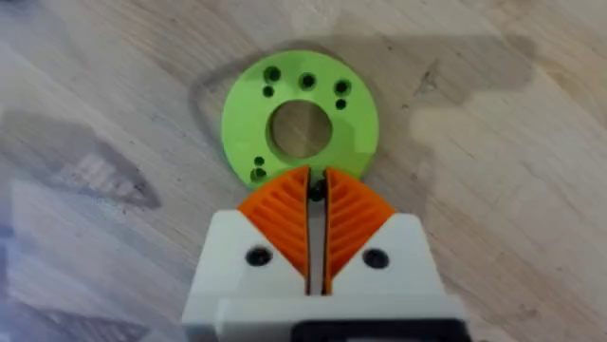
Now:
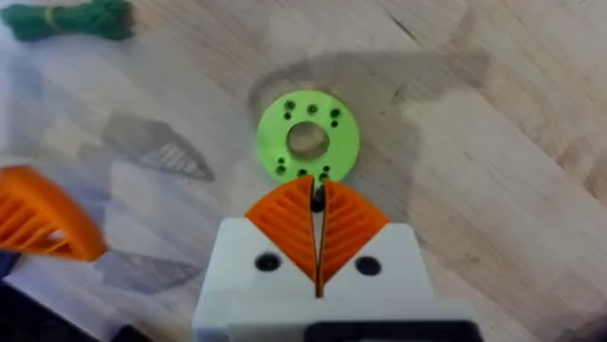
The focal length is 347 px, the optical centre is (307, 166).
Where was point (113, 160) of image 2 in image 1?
[11, 178]
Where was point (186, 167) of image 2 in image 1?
[118, 188]
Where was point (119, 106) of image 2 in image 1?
[15, 100]
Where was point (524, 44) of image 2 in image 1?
out of view
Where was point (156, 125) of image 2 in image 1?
[71, 128]
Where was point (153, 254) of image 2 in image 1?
[79, 310]
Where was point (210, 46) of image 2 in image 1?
[144, 6]
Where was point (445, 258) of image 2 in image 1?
[491, 312]
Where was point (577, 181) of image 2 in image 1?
out of view
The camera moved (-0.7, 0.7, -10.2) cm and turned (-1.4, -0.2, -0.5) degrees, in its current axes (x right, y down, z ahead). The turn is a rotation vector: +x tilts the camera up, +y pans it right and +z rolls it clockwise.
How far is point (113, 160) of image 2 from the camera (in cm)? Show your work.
Match in image 1: (11, 178)
Lens distortion: small
With the camera's turn undone = (11, 178) rotated by (1.4, 0.2, 0.5) degrees = (13, 167)
Disparity in x = 13 - 113 = -100 px
Pixels from centre = 13 - 307 = -294 px
Depth = (focal length * move right - pixels from centre * move ahead) / disparity = (347 * (-0.7) - (-294) * (-10.2)) / (-100) = (-242.9 - 2998.8) / (-100) = -3241.7 / (-100) = 32.4 cm
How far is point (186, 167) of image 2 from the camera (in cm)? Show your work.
Match in image 1: (118, 188)
Lens distortion: small
With the camera's turn undone = (118, 188) rotated by (1.4, 0.2, 0.5) degrees = (120, 178)
Disparity in x = 120 - 186 = -66 px
Pixels from centre = 120 - 307 = -187 px
Depth = (focal length * move right - pixels from centre * move ahead) / disparity = (347 * (-0.7) - (-187) * (-10.2)) / (-66) = (-242.9 - 1907.4) / (-66) = -2150.3 / (-66) = 32.6 cm
